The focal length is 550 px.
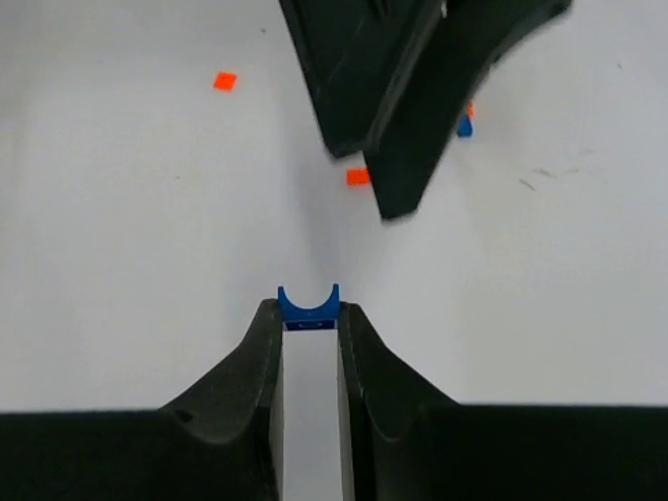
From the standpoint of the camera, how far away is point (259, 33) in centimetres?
47.1

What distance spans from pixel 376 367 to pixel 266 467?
2.9 cm

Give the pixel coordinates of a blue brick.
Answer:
(310, 314)

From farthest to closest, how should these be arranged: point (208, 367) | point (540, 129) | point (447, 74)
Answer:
1. point (540, 129)
2. point (208, 367)
3. point (447, 74)

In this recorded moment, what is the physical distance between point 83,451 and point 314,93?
118mm

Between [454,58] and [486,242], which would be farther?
[486,242]

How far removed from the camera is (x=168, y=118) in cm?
43.5

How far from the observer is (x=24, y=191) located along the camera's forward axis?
0.409 m

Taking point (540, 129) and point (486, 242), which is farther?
point (540, 129)

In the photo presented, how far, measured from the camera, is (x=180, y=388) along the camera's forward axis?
344mm

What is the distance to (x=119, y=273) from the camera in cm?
37.8

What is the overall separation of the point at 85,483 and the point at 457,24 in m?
0.213

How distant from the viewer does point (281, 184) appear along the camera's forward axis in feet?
1.330

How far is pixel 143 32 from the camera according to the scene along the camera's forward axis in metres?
0.476

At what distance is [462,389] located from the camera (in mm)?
339

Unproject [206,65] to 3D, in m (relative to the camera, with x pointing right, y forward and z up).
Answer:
(-0.108, 0.457, 0.157)

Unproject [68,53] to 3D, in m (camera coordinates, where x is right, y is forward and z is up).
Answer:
(-0.234, 0.468, 0.174)

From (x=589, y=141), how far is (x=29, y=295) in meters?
0.424
